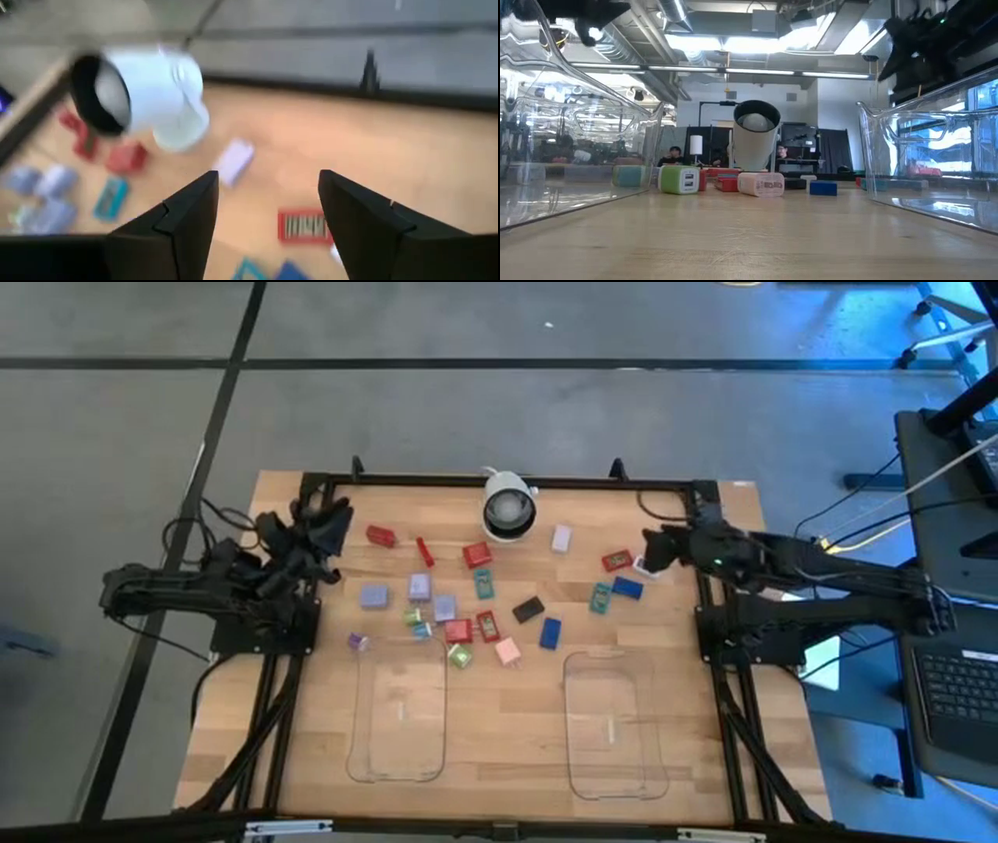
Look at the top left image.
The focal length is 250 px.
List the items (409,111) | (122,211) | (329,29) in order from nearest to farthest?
(409,111), (122,211), (329,29)

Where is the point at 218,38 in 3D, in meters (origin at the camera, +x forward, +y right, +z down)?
(2.115, -0.248, -0.844)

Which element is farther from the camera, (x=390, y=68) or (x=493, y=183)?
(x=390, y=68)

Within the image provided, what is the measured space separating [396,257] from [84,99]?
0.385 meters

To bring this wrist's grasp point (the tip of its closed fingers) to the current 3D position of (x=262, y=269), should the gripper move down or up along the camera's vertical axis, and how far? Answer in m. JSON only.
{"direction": "down", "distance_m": 0.127}

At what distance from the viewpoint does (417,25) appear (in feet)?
4.916

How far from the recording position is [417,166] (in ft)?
0.947

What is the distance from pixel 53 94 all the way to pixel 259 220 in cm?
64.2

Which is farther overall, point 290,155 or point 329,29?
point 329,29

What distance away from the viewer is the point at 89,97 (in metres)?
0.344

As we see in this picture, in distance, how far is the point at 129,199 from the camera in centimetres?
39.8

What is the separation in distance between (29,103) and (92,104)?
487 mm

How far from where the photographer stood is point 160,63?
334 mm

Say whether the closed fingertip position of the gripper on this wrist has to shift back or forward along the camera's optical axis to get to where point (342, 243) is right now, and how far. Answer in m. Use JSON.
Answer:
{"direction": "back", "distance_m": 0.023}

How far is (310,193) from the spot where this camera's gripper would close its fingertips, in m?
0.218

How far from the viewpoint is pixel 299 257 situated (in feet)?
0.910

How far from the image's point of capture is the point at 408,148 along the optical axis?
0.994ft

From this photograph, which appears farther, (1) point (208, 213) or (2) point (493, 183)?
(2) point (493, 183)

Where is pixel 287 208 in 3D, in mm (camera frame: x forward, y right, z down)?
(310, 49, 86)

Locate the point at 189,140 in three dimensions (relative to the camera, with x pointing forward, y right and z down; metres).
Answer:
(0.414, -0.095, 0.002)

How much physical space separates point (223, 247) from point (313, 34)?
175.2 centimetres

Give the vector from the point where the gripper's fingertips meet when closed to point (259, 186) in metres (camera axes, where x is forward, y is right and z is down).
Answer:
(0.229, 0.006, 0.045)

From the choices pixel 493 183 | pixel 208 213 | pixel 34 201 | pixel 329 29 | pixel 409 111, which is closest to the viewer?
pixel 208 213

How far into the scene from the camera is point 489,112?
29.4cm

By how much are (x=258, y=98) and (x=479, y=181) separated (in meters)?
0.300

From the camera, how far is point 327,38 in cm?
169.0

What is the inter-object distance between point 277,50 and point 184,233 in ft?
6.118
